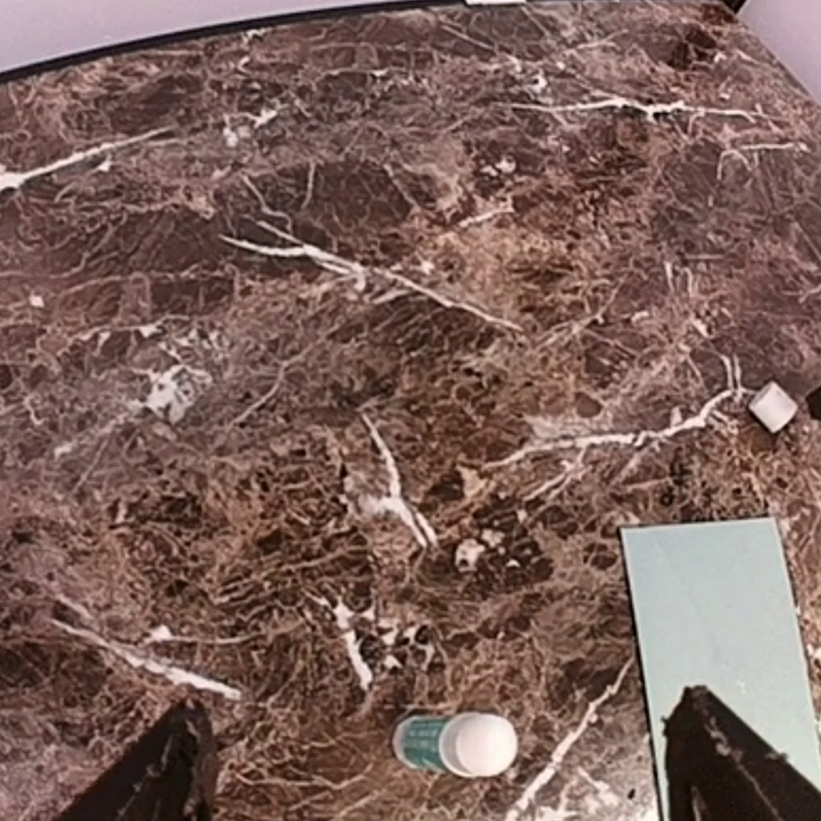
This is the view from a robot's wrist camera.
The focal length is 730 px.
If the gripper visits the small white cylinder located at (773, 408) and then comes home, is the homeward part of the trip rightward as seen from the wrist camera?
no

If the arm reached for the image centre instead of the small white cylinder located at (773, 408), which way would it be off from the small white cylinder located at (773, 408), left or right?
left

